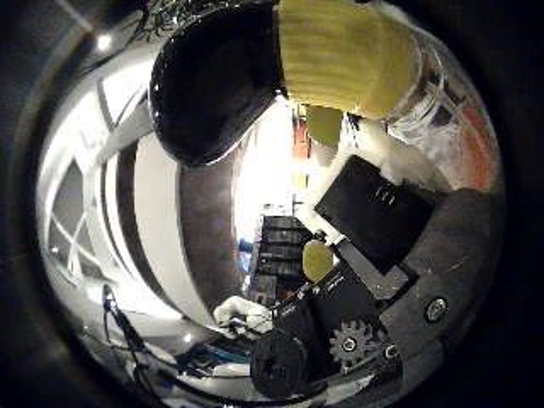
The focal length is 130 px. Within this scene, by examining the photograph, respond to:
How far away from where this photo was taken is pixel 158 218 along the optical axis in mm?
1511

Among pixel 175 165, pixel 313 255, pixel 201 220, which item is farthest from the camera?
pixel 201 220

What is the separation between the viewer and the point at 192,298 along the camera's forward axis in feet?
5.985

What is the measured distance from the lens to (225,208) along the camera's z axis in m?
2.667

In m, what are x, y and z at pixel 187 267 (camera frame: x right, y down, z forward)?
(-1.309, 1.044, 1.661)

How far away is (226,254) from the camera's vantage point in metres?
2.814

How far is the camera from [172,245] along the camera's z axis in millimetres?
1565

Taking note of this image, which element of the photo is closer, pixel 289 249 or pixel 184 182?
pixel 184 182

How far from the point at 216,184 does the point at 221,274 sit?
2009mm

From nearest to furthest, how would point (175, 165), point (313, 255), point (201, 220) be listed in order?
point (313, 255)
point (175, 165)
point (201, 220)

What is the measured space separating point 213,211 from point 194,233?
0.566 meters

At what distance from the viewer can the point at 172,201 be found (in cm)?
143.3

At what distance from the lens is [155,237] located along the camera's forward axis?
1.596 metres

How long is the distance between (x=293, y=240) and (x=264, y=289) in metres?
1.943

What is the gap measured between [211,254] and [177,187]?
1.471m

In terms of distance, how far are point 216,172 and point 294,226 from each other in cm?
291.1

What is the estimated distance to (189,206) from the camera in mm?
1726

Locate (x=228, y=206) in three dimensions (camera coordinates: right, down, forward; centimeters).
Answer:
(-94.9, 11.6, 279.7)

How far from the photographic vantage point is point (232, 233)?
2.944 m

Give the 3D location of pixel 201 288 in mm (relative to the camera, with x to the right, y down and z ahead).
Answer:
(-1298, 1618, 1924)

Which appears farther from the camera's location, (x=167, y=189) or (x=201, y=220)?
(x=201, y=220)

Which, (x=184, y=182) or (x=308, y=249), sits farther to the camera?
(x=184, y=182)

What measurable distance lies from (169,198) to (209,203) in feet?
2.615
